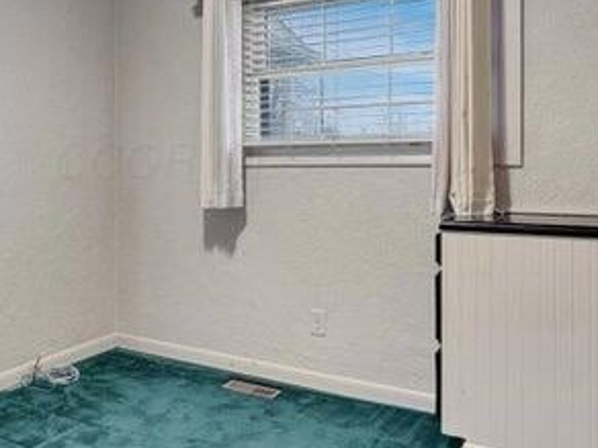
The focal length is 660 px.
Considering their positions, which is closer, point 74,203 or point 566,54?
point 566,54

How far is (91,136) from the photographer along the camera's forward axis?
12.2 ft

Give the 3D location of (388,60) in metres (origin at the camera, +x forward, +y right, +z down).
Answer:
(3.25, 0.42, -0.81)

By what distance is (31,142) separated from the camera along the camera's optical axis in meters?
3.30

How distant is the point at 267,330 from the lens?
363 centimetres

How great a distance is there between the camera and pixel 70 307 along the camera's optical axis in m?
3.64

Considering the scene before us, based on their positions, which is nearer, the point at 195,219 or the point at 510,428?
the point at 510,428

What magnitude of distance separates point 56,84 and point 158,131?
671 mm

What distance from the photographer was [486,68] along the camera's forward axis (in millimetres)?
2896

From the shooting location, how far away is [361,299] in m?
3.39

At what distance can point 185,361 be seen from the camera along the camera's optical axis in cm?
383

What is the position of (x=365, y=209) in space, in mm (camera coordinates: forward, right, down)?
(3352, 306, -82)

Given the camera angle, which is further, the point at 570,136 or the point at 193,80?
the point at 193,80

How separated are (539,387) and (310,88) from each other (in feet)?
5.63

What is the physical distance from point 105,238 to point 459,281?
213cm

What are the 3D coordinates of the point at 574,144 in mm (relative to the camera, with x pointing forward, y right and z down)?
(2937, 1107, -346)

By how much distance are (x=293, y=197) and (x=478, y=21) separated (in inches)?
48.7

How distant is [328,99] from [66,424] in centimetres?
201

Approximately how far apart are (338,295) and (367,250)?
279 millimetres

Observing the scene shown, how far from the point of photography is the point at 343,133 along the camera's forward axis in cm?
338

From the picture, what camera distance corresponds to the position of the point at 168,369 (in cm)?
370
